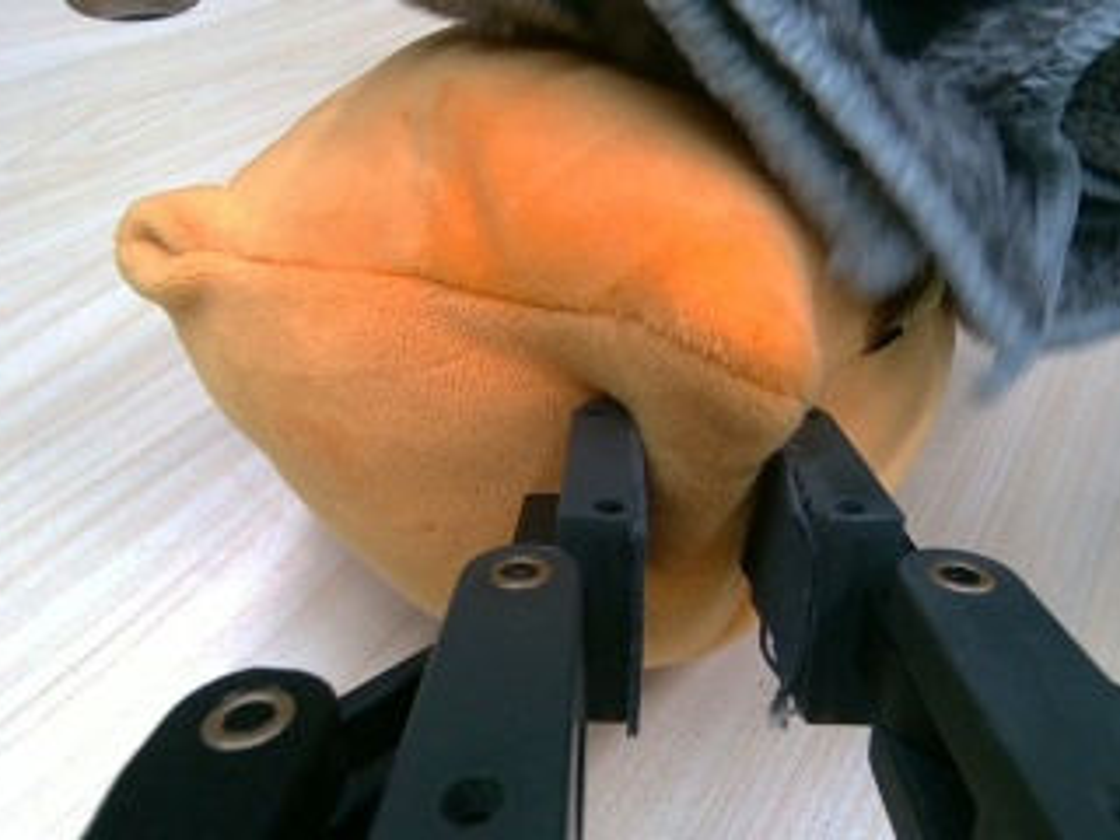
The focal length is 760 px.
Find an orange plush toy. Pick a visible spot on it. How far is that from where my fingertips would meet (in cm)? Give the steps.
Where the fingertips would meet: pixel (695, 470), depth ≈ 11.4 cm
Orange plush toy: pixel (484, 330), depth ≈ 9.5 cm
Forward = object depth − fingertip depth = 9.5 − 11.4 = -1.9 cm
Right of the fingertips ≈ -2.8 cm
Down from the fingertips ≈ -1.9 cm
Total distance = √(forward² + right² + down²) = √((-1.9)² + (-2.8)² + (-1.9)²) = 3.9 cm
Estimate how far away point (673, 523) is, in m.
0.095
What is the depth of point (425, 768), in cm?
5.0
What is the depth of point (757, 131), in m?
0.099
